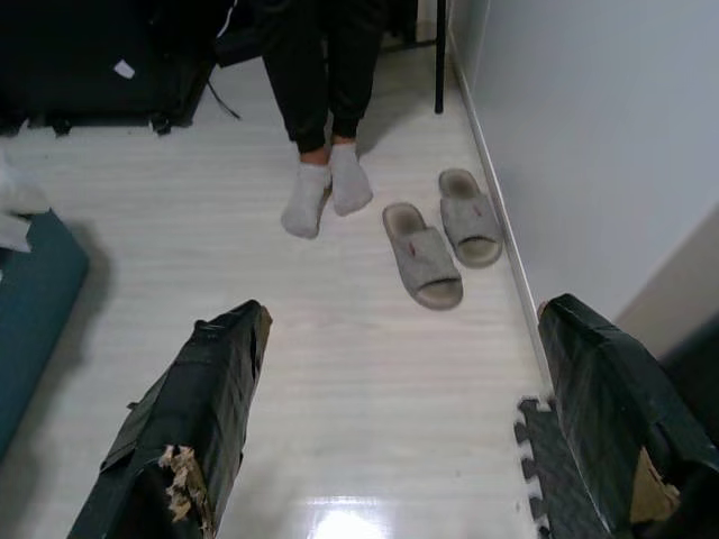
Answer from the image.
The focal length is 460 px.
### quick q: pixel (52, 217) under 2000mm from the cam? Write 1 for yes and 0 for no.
1

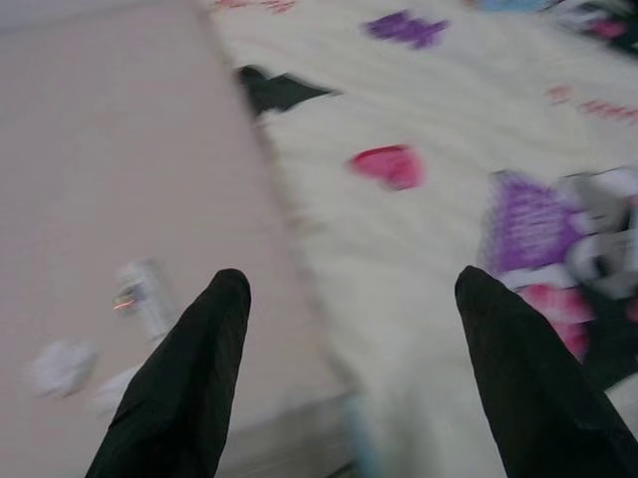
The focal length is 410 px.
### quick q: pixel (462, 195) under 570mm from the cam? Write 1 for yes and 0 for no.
1

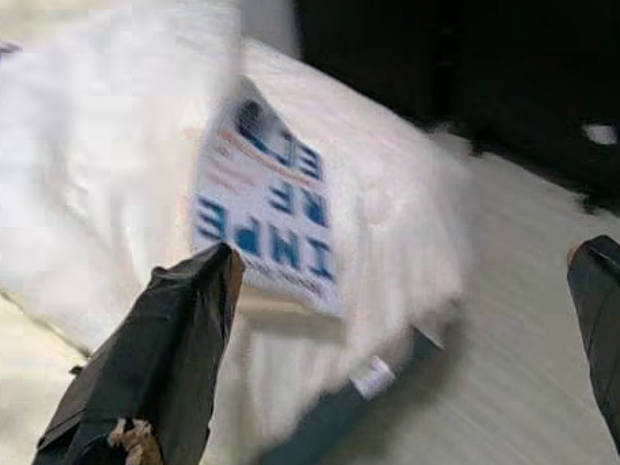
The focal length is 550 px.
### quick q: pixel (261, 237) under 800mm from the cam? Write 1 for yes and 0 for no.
1

